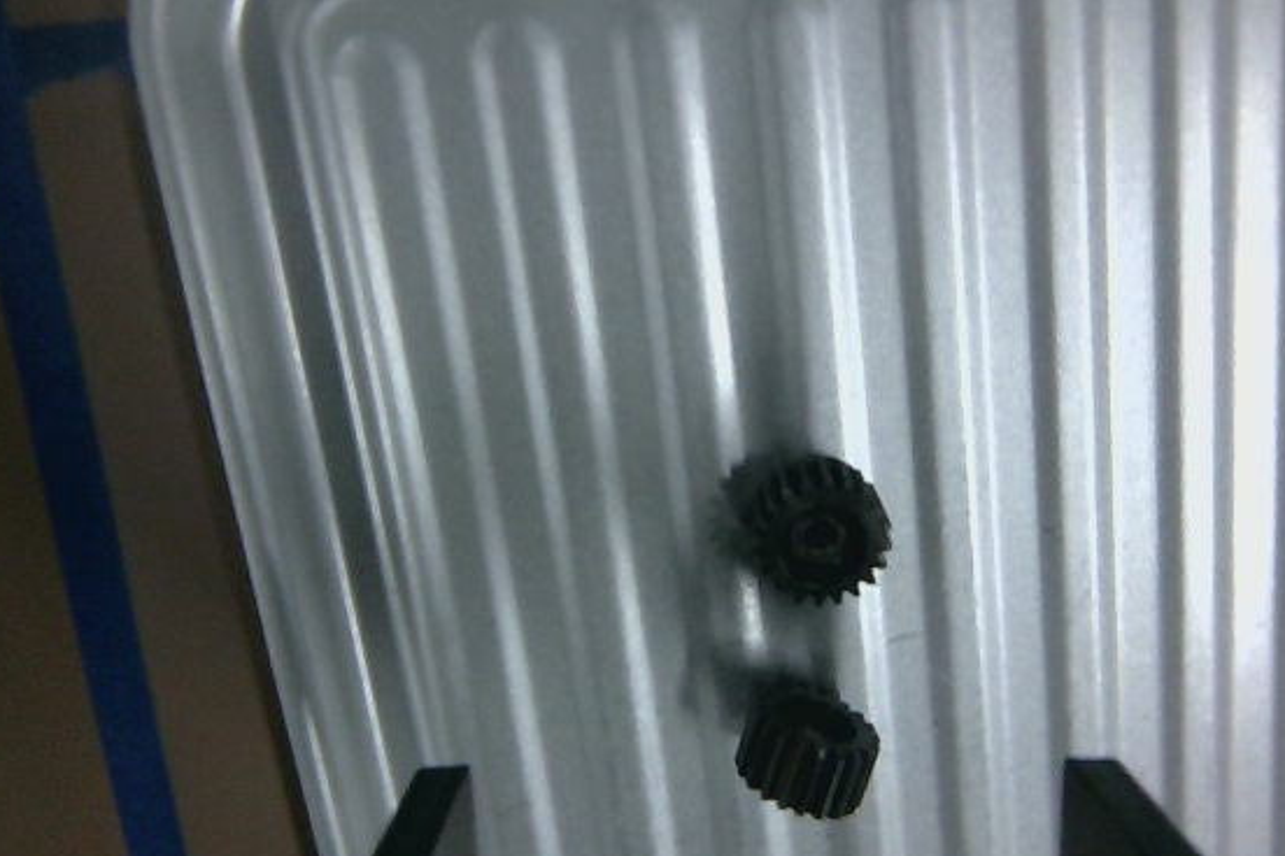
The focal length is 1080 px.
Q1. Tell me the width of the small dark toothed bearing gear seen at [808, 750] in the real world. Roughly is fine.
A1. 2 cm.

